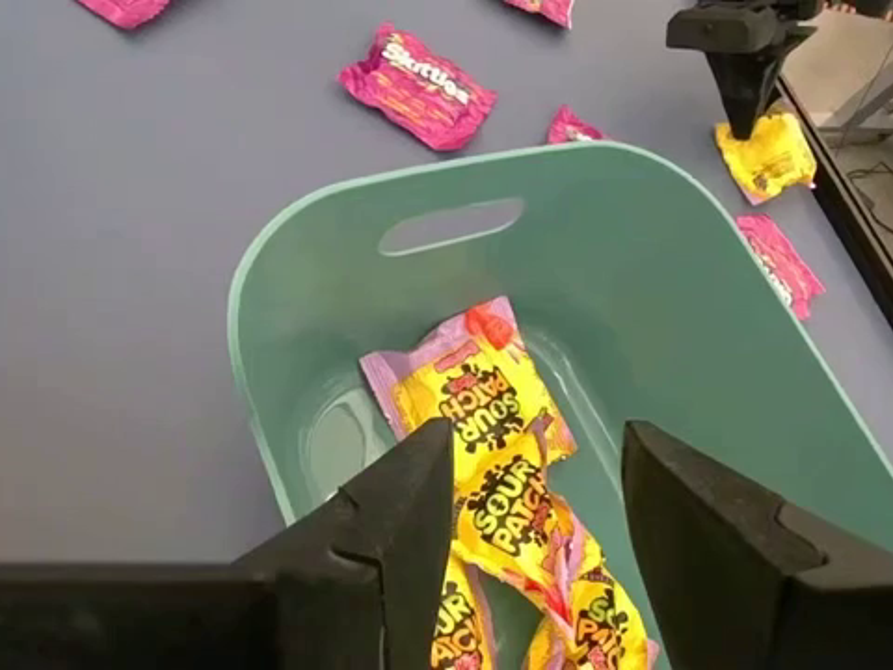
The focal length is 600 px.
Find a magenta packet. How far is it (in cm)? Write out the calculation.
Pixel: (406, 82)
Edges: (367, 55), (475, 129)
Size in the image = √((475 - 367)² + (129 - 55)²) = 131 px
Real size ≈ 7.7 cm
Distance from the camera = focal length × real size / size in the image = 600 × 7.7 / 131 = 35.3 cm
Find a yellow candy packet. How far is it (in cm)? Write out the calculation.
Pixel: (771, 159)
Edges: (728, 167), (806, 142)
Size in the image = √((806 - 728)² + (167 - 142)²) = 82 px
Real size ≈ 6.1 cm
Distance from the camera = focal length × real size / size in the image = 600 × 6.1 / 82 = 44.6 cm
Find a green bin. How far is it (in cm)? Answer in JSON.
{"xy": [666, 341], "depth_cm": 26.9}
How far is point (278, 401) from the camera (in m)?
0.224
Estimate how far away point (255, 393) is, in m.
0.170
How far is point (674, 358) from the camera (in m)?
0.269
